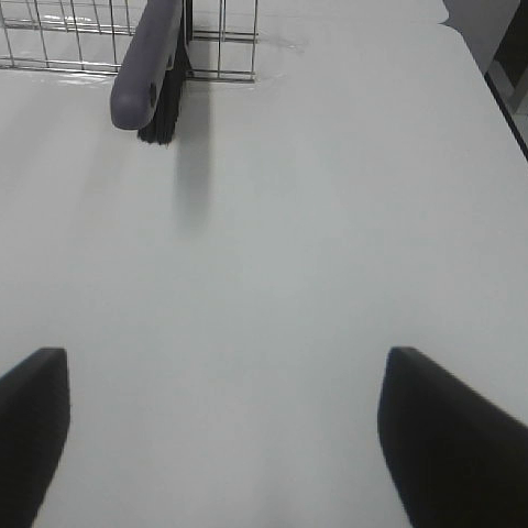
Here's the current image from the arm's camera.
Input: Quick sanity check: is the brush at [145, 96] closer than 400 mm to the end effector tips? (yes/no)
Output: yes
